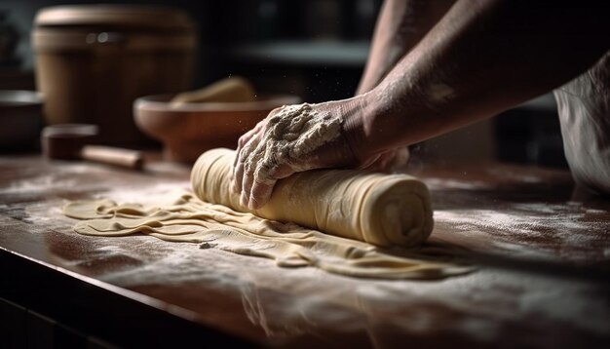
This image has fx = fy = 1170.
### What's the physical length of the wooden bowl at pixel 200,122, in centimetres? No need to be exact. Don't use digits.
twenty-three centimetres

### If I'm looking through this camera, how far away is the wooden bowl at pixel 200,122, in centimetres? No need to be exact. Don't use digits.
one hundred sixty-five centimetres

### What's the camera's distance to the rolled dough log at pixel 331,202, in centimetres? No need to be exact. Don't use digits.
one hundred twenty centimetres

